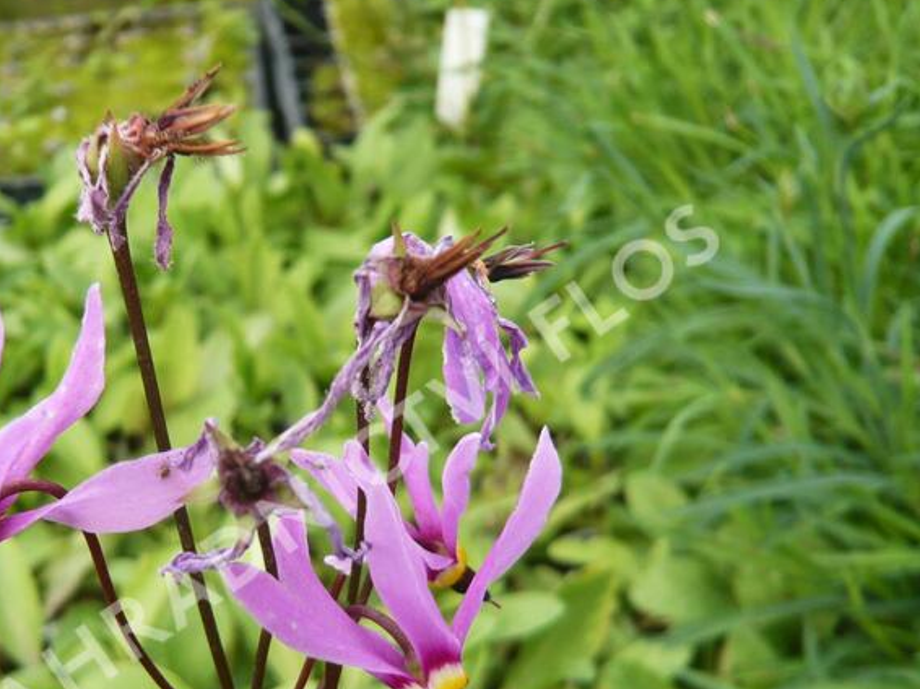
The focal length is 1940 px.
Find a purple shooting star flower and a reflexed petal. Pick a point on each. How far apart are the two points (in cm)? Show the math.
Purple shooting star flower: pixel (402, 600), depth: about 16.0 cm
Reflexed petal: pixel (39, 421), depth: about 15.8 cm
Gap in the image plane: about 3.3 cm
Depth gap = 16.0 - 15.8 = 0.2 cm
Total distance = sqrt(gap in the image plane^2 + depth gap^2) = sqrt(3.3^2 + 0.2^2) = 3.3 cm
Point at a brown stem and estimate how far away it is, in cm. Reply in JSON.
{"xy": [163, 444], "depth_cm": 16.9}
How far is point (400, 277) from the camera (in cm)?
14.8
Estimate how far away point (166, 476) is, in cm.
15.0
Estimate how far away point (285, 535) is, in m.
0.15
